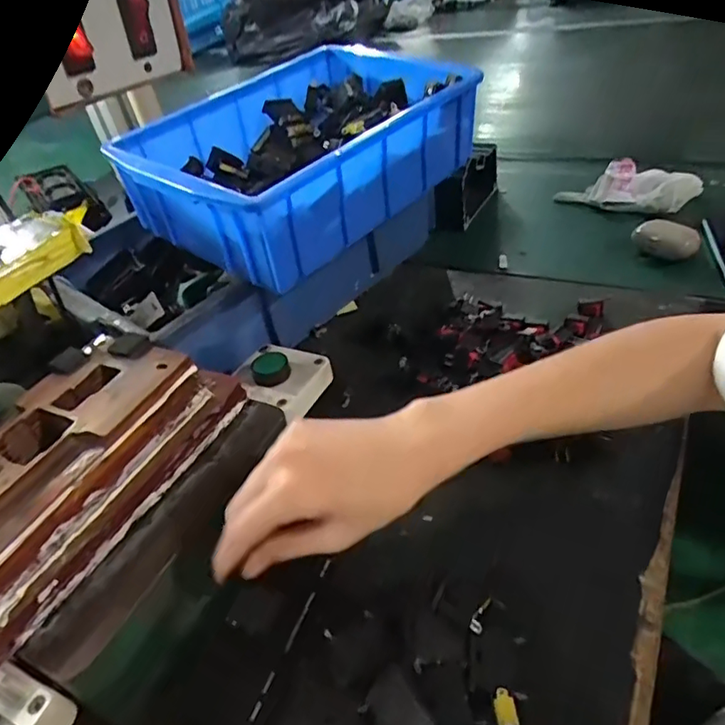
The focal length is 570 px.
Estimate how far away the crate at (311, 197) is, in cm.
53.2
